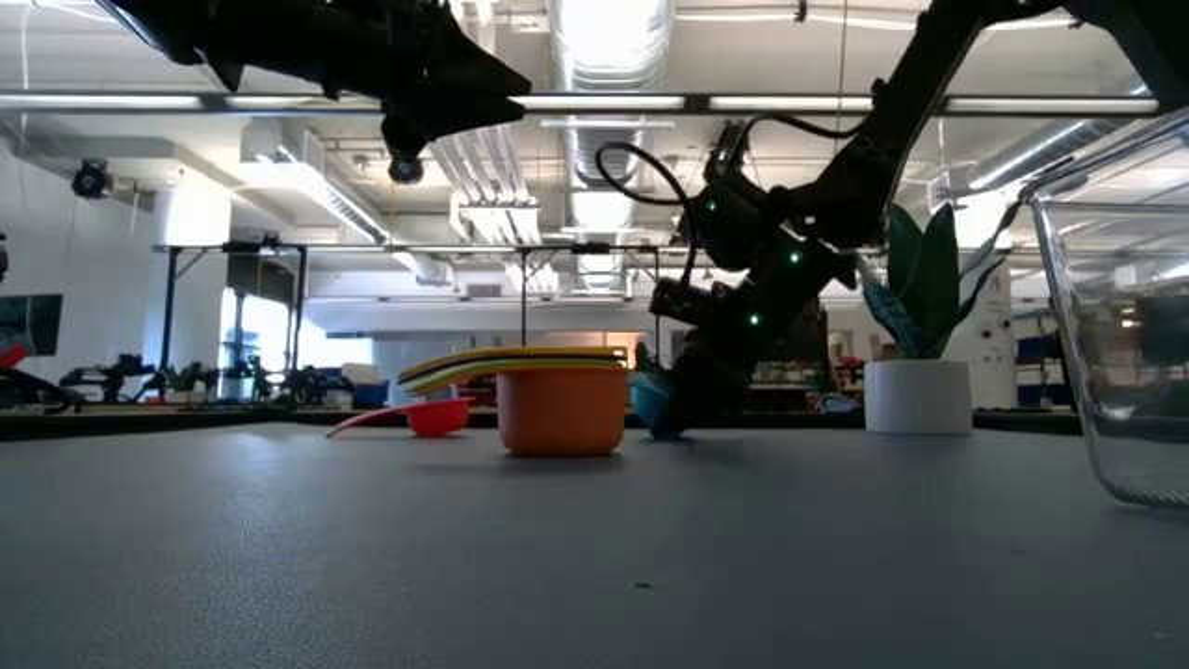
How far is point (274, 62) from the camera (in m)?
0.42
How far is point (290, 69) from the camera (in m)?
0.43
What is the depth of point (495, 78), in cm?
44.0
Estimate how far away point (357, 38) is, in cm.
41.7
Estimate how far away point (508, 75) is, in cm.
44.6
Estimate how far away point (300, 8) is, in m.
0.41
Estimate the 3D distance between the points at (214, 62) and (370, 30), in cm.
10.4
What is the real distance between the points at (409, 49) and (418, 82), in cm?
7.7
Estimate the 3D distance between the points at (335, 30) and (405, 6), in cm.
8.6
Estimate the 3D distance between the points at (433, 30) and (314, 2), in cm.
8.6
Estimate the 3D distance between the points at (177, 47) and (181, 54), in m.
0.009
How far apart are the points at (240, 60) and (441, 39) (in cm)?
14.6
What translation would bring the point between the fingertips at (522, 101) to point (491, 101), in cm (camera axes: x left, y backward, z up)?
2.6, -1.0, 0.4
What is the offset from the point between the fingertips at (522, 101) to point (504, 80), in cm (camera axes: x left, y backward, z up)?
1.1, 2.6, 0.5
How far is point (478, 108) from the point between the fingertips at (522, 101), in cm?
3.7
